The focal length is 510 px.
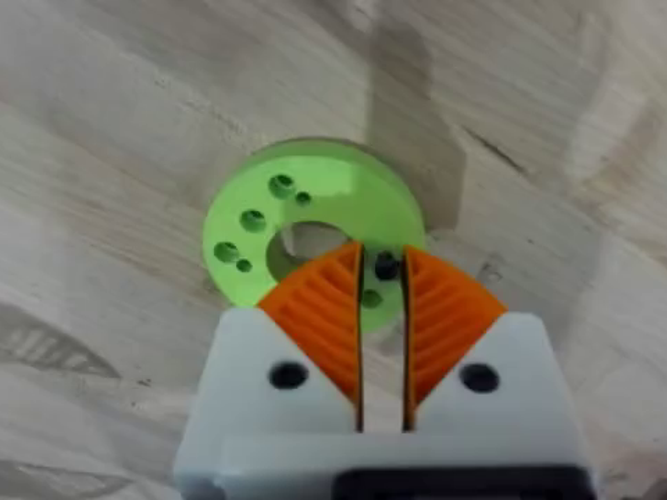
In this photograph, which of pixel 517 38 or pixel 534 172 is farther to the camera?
pixel 534 172

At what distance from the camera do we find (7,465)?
1.122 ft

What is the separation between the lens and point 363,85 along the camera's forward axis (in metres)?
0.179

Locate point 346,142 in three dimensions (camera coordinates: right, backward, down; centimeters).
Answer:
(0.5, -19.1, -4.1)

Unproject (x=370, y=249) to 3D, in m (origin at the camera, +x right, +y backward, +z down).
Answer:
(0.015, -0.203, 0.000)

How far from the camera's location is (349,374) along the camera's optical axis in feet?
0.483

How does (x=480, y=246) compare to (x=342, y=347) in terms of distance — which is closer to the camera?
(x=342, y=347)

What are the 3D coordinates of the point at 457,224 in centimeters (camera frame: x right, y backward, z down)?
(5.1, -20.6, -1.1)

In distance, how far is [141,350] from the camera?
10.56 inches

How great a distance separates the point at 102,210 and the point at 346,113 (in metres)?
0.113

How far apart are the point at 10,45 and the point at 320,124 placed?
0.111 m

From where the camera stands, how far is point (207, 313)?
249 mm

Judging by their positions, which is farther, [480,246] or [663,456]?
[663,456]

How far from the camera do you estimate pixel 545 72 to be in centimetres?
16.9

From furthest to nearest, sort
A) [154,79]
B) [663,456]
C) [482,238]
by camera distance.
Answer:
[663,456], [482,238], [154,79]

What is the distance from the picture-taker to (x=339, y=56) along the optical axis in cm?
17.4

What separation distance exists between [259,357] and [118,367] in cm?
15.6

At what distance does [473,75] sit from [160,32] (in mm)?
108

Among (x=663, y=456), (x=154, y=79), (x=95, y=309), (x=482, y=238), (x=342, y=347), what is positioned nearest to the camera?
(x=342, y=347)

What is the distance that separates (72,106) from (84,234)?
0.192 feet

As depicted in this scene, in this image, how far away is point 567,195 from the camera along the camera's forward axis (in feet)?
0.636

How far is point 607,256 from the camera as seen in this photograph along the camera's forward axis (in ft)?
0.681

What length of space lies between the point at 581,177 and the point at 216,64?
0.142 m
